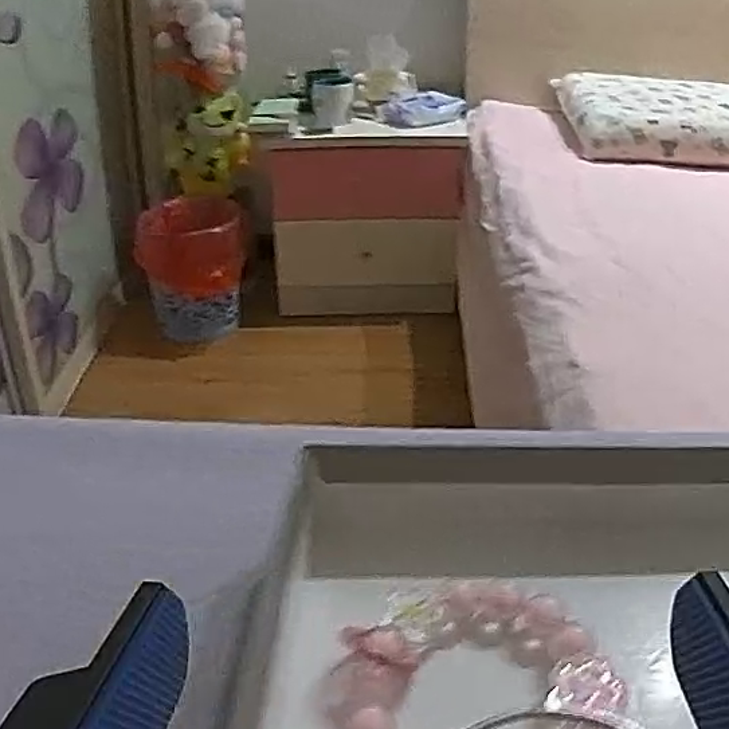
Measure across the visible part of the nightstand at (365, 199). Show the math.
True size: about 46.5 cm
Endpoints: (364, 118), (367, 313)
Size in pixels = sqrt((367 - 364)^2 + (313 - 118)^2) = 195 px
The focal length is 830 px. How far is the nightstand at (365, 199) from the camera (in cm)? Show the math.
Distance = focal length * true size / size in pixels = 830 * 46.5 / 195 = 197.9 cm
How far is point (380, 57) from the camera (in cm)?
191.7
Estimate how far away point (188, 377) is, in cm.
178.4
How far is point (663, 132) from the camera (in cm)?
164.5
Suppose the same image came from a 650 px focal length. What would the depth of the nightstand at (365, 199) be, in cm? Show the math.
Distance = focal length * true size / size in pixels = 650 * 46.5 / 195 = 155.0 cm
